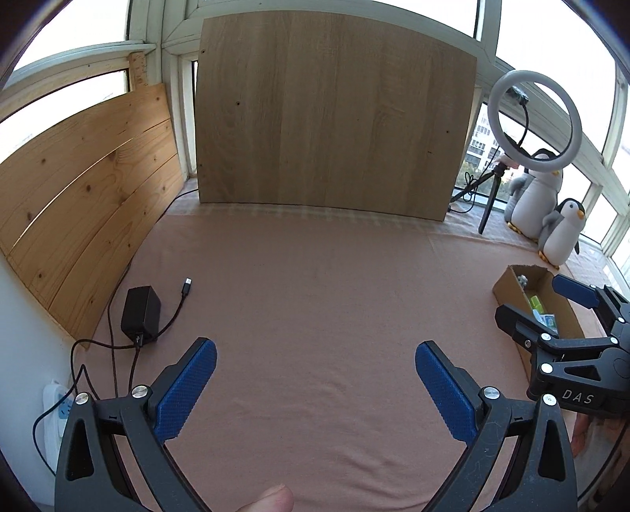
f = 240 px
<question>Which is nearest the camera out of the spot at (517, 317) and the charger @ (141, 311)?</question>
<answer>Should be the spot at (517, 317).</answer>
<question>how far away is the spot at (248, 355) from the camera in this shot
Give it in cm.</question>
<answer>Maybe 26.4 centimeters.</answer>
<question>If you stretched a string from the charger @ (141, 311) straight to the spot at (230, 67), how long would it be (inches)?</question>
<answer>Just about 17.0 inches.</answer>
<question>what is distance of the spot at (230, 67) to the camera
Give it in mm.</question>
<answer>The camera is 311 millimeters from the spot at (230, 67).</answer>
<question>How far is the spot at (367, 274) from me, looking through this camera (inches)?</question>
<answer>14.7 inches from the camera.</answer>
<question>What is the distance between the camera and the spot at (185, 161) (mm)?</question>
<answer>About 508 millimeters.</answer>
